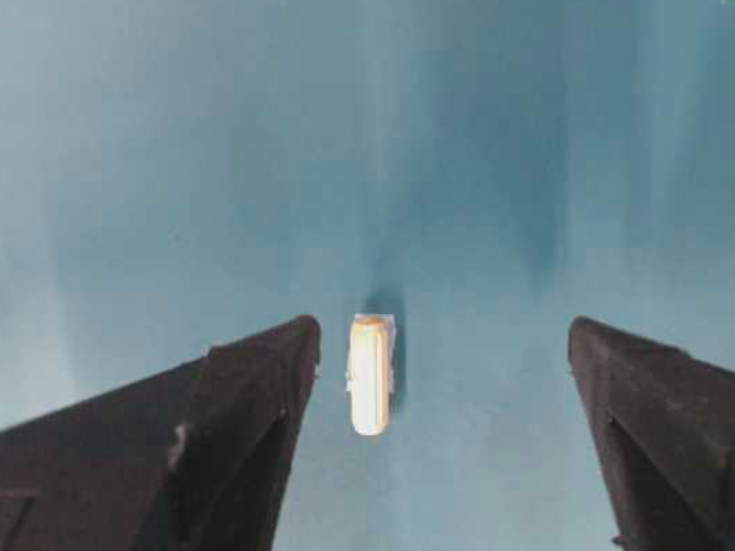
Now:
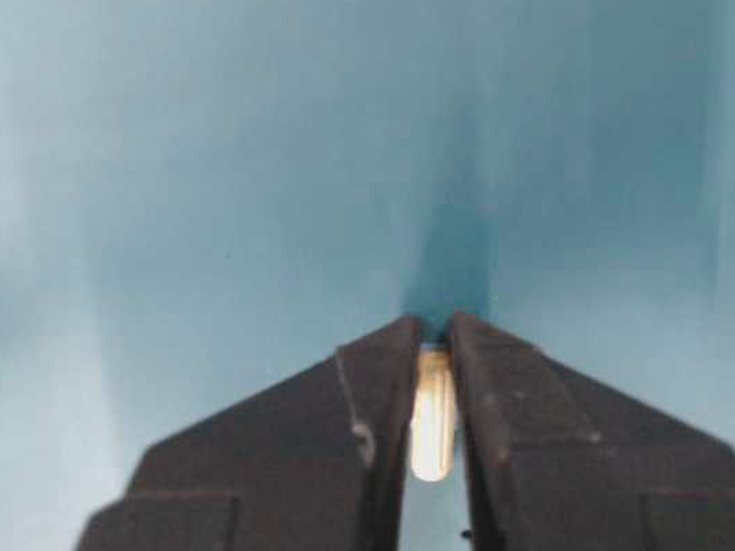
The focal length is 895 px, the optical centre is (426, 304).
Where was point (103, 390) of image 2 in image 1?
[81, 370]
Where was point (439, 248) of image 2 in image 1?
[380, 236]
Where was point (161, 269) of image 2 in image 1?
[131, 259]
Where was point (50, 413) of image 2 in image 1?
[33, 392]
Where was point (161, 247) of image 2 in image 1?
[130, 239]
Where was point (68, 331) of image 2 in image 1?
[48, 316]
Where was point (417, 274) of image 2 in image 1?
[361, 260]
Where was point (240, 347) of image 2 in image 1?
[203, 329]
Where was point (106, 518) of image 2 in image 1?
on the gripper
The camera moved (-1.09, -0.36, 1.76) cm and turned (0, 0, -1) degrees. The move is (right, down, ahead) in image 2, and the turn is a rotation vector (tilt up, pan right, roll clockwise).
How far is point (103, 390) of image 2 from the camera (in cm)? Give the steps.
Match in image 1: (81, 370)
Lens distortion: small
Without the rotation = (81, 370) rotated by (0, 0, 1) degrees = (80, 364)
Disparity in y = 364 - 390 = -26 px
Pixels from centre = 364 - 304 = 60 px
Depth = (focal length * move down - pixels from centre * move ahead) / disparity = (895 * (-0.36) - 60 * 1.76) / (-26) = (-322.2 - 105.6) / (-26) = -427.8 / (-26) = 16.5 cm
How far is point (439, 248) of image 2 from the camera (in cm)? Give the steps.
Match in image 1: (380, 236)
Lens distortion: small
Without the rotation = (380, 236) rotated by (0, 0, 1) degrees = (381, 235)
Disparity in x = 381 - 439 = -58 px
Pixels from centre = 381 - 426 = -45 px
Depth = (focal length * move right - pixels from centre * move ahead) / disparity = (895 * (-1.09) - (-45) * 1.76) / (-58) = (-975.55 - (-79.2)) / (-58) = -896.35 / (-58) = 15.5 cm
